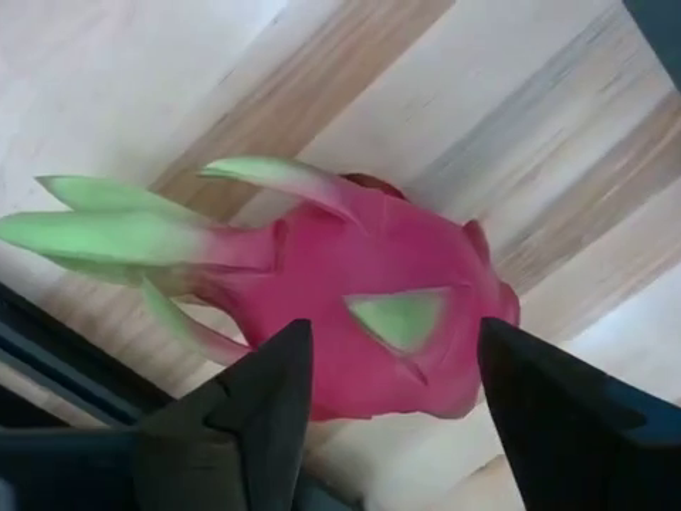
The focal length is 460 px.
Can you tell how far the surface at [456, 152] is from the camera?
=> 8 inches
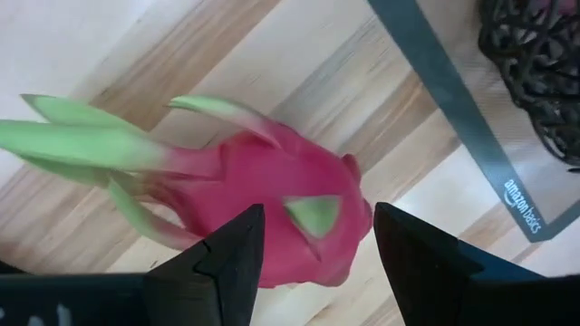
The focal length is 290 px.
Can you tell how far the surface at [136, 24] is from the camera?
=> 6 inches
